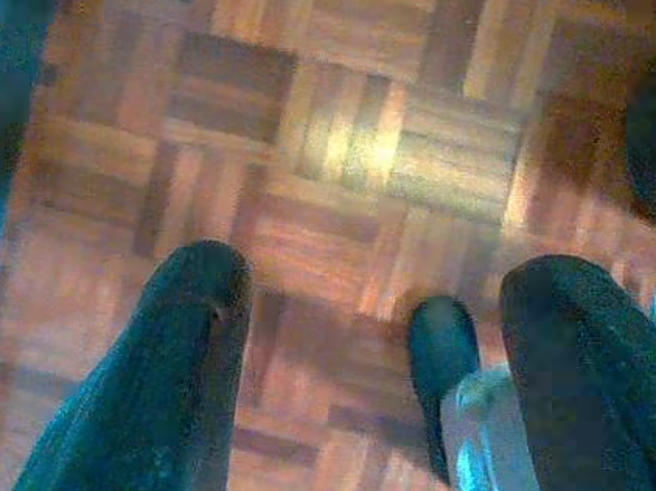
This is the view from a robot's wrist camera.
Input: Which is nearer in depth, pixel x=577, y=356 or pixel x=148, y=24? Reply in plain English.
Output: Pixel x=577, y=356 is closest.
Input: What distance is pixel x=389, y=8 from the camera at? Reply in plain English.
Output: Maybe 63.8 cm.
Input: depth from camera for pixel x=563, y=398
Reply in plain English.
Output: That's 8.0 cm.
Input: Estimate the real-world distance between pixel x=577, y=356 and pixel x=563, y=398. Reply in plain English.
Output: Roughly 0.7 cm in a straight line.
